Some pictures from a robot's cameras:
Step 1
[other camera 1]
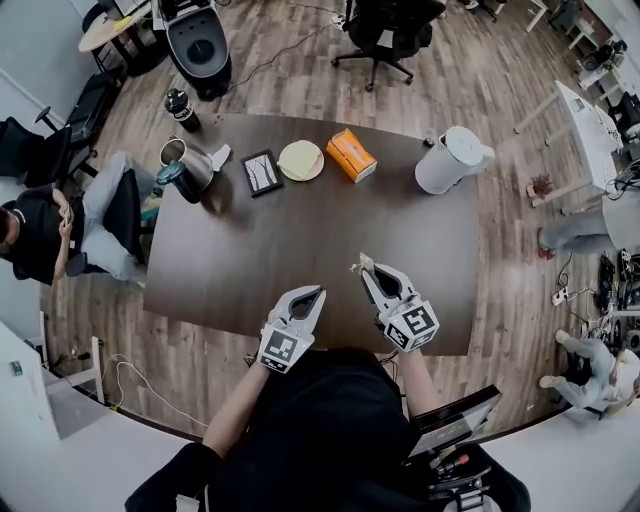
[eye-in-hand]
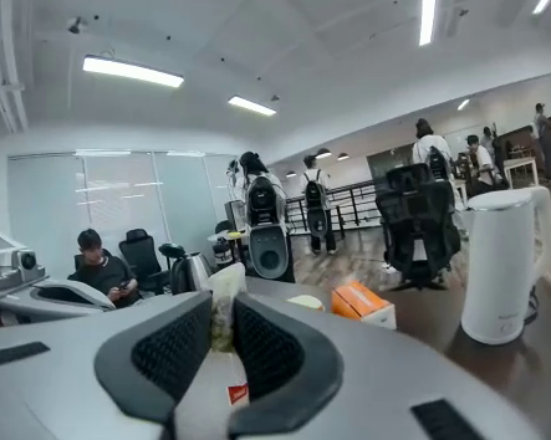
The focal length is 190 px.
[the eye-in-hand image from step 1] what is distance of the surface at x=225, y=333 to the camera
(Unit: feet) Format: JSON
{"answer_ft": 0.3}
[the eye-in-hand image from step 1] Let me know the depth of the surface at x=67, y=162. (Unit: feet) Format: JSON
{"answer_ft": 4.9}
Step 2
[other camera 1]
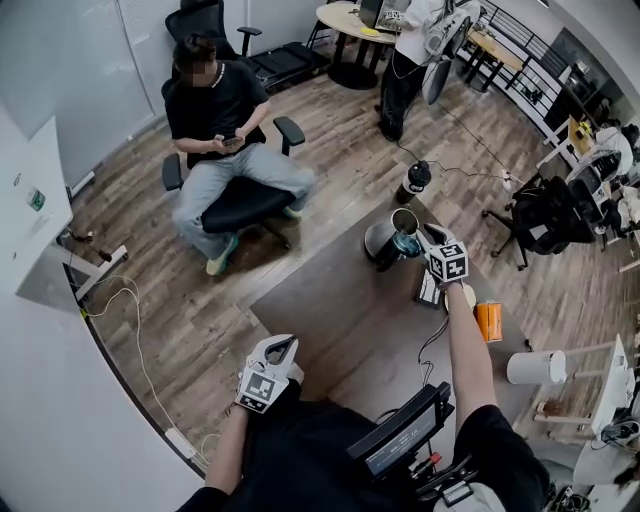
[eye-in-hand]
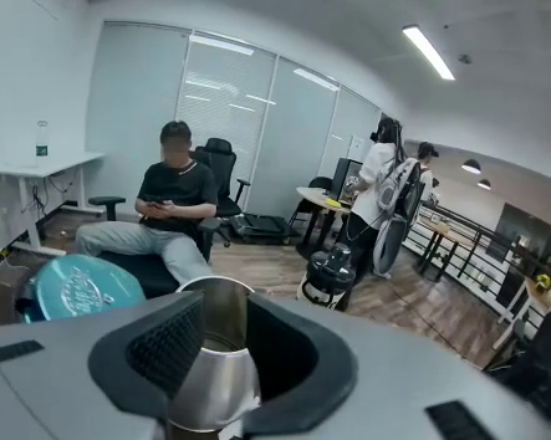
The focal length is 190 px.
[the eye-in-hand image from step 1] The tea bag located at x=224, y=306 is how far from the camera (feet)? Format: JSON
{"answer_ft": 0.3}
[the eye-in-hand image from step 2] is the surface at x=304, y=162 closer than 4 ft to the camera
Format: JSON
{"answer": false}
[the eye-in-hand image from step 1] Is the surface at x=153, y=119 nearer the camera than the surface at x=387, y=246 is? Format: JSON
{"answer": false}
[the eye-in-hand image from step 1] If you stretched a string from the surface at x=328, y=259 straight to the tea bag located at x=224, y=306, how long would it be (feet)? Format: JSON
{"answer_ft": 10.6}
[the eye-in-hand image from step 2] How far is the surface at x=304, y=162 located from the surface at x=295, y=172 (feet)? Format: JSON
{"answer_ft": 0.7}
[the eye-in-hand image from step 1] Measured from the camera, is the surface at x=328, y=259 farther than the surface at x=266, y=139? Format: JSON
{"answer": false}
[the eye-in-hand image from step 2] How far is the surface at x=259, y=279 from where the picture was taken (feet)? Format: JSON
{"answer_ft": 5.9}
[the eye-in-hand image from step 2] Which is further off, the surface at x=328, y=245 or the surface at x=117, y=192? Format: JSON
{"answer": "surface at x=328, y=245"}
